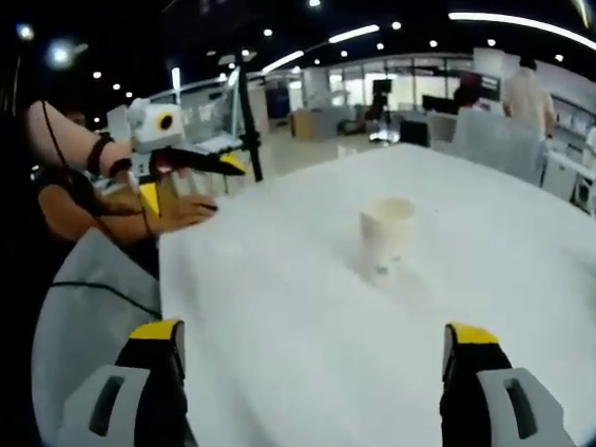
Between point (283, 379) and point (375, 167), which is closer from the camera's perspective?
point (283, 379)

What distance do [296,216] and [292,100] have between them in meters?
5.46

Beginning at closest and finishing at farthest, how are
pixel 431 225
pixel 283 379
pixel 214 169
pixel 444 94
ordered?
pixel 283 379 → pixel 214 169 → pixel 431 225 → pixel 444 94

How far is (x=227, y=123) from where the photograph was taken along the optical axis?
2.341 ft

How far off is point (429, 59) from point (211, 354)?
621.2cm

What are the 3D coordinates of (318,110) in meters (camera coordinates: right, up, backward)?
(0.419, 2.548, -4.569)

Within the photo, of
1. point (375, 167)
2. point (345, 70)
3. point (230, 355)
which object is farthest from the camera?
point (345, 70)

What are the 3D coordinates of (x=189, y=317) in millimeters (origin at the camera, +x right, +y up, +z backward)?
(-166, -140, -288)

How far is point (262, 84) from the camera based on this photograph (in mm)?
4814

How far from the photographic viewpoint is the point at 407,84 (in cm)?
422.0

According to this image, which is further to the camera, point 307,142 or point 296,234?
point 307,142

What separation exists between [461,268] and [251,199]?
0.54 meters

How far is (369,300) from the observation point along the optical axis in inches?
11.00

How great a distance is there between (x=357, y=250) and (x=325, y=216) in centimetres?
13.4

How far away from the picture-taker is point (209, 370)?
21.3cm

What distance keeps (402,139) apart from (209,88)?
193.90 inches

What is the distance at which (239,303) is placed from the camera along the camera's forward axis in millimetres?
308

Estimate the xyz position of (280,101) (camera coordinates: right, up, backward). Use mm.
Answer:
(-487, 3064, -5049)

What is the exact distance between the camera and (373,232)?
276mm

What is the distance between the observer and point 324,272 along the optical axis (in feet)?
1.12

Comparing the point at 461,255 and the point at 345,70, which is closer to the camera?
the point at 461,255

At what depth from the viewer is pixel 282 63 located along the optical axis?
4.56 m

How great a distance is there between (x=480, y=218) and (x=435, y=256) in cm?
21.7
